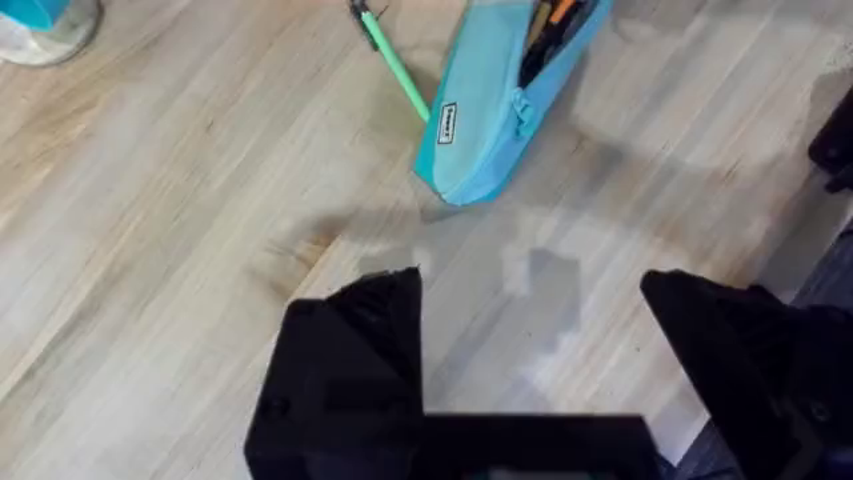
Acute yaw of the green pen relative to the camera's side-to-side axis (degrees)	58
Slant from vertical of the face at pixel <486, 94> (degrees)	35
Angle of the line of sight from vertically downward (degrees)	4
